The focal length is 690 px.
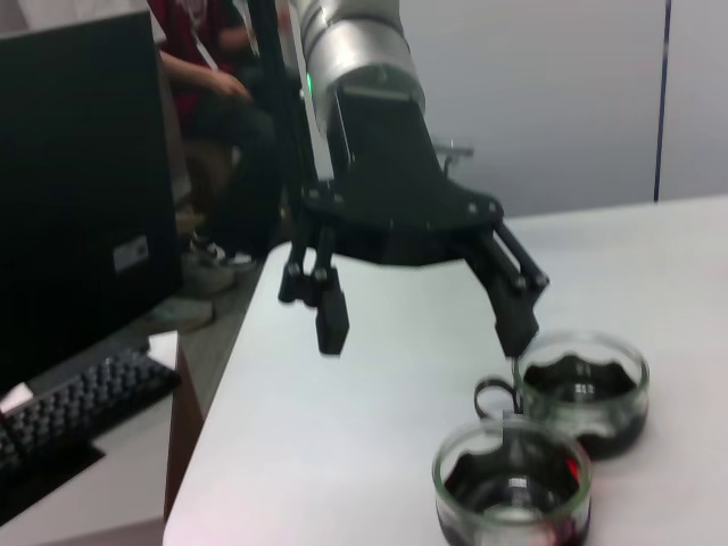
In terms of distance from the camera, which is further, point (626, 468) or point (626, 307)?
point (626, 307)

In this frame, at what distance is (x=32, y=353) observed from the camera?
2.454 ft

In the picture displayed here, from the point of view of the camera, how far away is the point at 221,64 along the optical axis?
2.139 metres

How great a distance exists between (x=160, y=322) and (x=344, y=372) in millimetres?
1707

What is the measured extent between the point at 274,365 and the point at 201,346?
1.484 m

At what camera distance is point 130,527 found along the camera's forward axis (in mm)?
683

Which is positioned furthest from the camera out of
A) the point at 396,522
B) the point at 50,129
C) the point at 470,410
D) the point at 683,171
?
the point at 683,171

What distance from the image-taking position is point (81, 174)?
72.3cm

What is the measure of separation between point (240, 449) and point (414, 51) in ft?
1.560

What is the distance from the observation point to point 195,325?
205.0cm

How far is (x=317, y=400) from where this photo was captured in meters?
0.475

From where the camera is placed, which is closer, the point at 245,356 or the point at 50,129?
the point at 245,356

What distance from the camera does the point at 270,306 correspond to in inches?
23.59

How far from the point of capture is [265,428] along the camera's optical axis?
45.8 centimetres

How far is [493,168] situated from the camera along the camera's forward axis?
79.2cm

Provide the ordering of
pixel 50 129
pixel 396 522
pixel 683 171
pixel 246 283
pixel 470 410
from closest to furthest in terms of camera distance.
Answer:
pixel 396 522 → pixel 470 410 → pixel 50 129 → pixel 683 171 → pixel 246 283

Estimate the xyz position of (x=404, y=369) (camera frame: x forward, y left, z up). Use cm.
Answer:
(49.4, -2.4, -6.6)

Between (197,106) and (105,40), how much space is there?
1.717 metres

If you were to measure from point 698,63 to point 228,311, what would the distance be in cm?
162.2

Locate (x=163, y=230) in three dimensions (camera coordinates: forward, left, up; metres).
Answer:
(0.852, 0.255, 0.058)

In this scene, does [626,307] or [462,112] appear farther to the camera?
[462,112]

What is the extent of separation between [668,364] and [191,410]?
65.1 cm

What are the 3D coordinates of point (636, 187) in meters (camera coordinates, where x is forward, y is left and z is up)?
(0.789, -0.302, 0.103)
